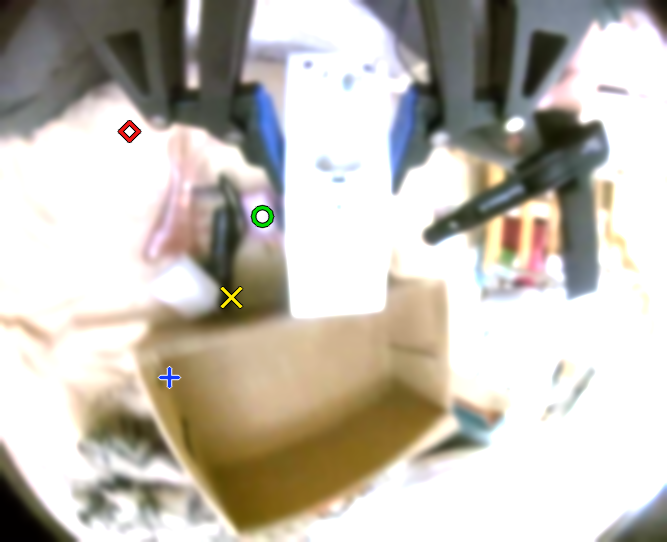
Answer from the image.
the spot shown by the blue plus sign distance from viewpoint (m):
0.179
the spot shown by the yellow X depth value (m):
0.216
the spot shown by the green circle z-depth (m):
0.213
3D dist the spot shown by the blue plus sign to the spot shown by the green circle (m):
0.174
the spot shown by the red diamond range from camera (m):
0.136
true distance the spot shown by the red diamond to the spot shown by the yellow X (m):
0.171
